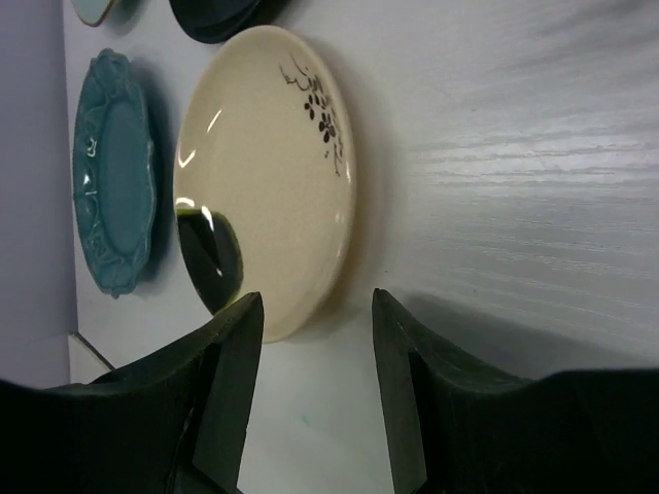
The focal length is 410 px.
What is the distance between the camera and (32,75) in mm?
498

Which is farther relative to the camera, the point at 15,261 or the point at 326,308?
the point at 15,261

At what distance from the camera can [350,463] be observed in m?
0.181

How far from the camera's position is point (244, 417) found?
0.391ft

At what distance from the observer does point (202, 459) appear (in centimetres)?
8.2

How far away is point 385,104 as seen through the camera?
0.512 feet

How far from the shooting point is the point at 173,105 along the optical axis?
288 mm

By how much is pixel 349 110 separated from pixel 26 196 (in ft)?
1.700

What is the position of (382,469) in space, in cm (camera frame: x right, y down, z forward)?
(2.1, 9.1, 16.8)

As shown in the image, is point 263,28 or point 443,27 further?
point 263,28

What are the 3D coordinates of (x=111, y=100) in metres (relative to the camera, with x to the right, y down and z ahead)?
(-0.191, -0.130, 0.349)

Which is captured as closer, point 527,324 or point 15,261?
point 527,324

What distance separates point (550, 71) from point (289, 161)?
0.118 m

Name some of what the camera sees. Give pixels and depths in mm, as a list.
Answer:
- teal scalloped plate (108,175): 381 mm
- white table (515,154): 123 mm

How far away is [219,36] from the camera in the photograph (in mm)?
212

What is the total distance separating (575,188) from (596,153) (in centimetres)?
1.0

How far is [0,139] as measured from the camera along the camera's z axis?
485 millimetres

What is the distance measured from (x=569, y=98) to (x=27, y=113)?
0.602 meters
